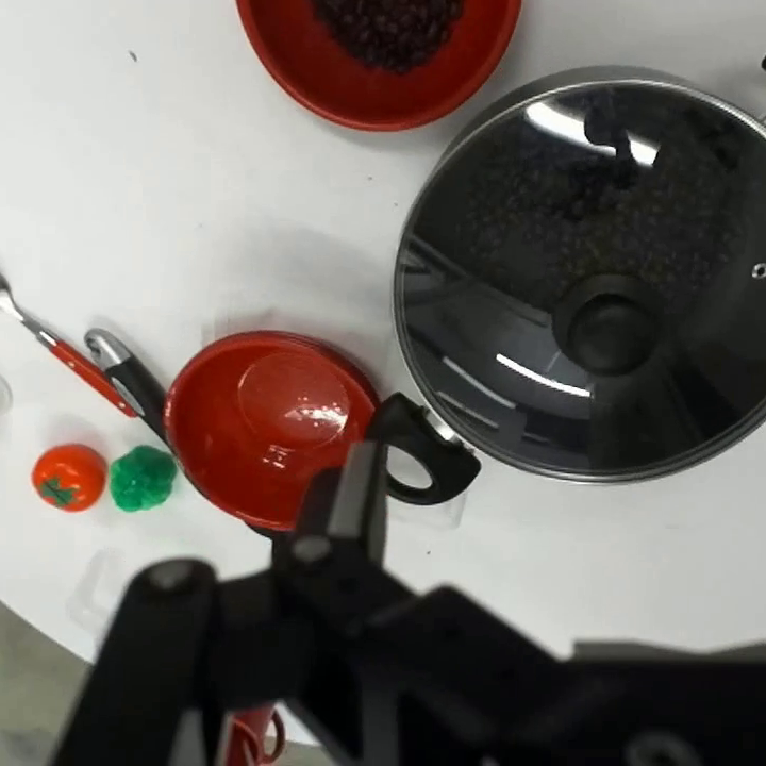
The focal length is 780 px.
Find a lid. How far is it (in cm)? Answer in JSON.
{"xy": [683, 383], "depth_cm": 49.8}
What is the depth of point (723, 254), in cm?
47.3
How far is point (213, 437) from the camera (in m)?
0.60
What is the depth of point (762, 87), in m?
0.48
